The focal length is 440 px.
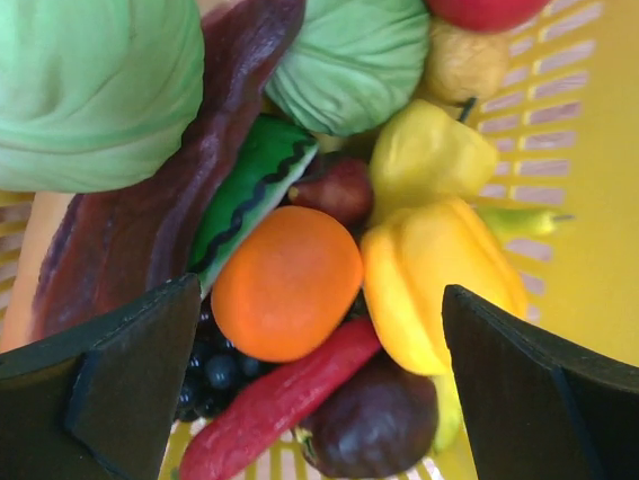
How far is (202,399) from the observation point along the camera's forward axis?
246 millimetres

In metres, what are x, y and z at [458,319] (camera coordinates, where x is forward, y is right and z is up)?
(0.131, 0.041, -0.024)

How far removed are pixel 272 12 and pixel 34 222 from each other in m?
0.143

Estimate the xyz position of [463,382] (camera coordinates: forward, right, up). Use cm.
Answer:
(12.6, 4.1, -4.1)

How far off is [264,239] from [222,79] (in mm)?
75

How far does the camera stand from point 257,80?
20.1 centimetres

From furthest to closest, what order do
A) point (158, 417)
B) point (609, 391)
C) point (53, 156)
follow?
point (53, 156)
point (158, 417)
point (609, 391)

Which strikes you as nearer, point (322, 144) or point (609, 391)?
point (609, 391)

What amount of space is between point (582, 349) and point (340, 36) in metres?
0.178

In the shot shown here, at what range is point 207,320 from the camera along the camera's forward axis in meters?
0.241

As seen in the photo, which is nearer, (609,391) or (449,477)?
(609,391)

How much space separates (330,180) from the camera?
0.765 ft

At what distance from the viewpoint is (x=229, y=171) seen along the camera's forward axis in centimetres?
20.8

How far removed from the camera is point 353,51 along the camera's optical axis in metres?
0.216

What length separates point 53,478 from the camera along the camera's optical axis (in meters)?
0.074

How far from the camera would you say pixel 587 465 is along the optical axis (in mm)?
68

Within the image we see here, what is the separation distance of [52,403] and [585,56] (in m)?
0.256

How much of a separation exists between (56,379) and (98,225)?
13.8 centimetres

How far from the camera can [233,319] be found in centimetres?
19.6

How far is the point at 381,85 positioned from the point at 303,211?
7.9 cm

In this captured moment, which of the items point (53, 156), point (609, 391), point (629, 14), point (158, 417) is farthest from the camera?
point (629, 14)

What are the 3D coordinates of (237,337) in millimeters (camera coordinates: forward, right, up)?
(200, -37, -44)

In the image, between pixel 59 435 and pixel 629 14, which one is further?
pixel 629 14
